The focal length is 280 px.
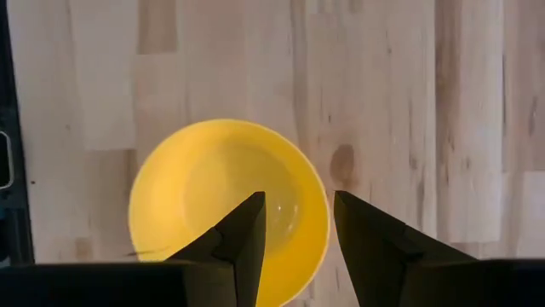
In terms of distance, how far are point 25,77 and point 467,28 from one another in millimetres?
337

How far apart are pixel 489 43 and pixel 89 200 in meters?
0.324

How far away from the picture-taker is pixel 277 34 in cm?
20.2

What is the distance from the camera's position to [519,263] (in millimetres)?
35

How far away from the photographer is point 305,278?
0.546 feet

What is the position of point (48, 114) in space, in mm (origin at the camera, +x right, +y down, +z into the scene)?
(-185, -33, 221)

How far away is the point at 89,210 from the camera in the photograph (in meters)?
0.224

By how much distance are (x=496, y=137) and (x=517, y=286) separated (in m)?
0.204

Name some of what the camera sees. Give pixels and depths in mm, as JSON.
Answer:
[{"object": "yellow bowl", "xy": [204, 188], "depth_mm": 211}]

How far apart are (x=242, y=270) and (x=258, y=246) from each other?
2.1 centimetres

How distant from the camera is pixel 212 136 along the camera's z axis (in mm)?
177

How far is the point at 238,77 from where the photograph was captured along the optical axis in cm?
20.6

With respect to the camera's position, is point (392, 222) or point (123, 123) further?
point (123, 123)

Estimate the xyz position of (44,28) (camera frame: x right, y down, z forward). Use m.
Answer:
(-0.184, -0.099, 0.215)

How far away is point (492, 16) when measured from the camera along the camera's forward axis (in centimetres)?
18.9

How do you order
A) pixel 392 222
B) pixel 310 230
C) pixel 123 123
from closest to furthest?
pixel 392 222
pixel 310 230
pixel 123 123

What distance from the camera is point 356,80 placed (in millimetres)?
200

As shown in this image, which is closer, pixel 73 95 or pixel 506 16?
pixel 506 16
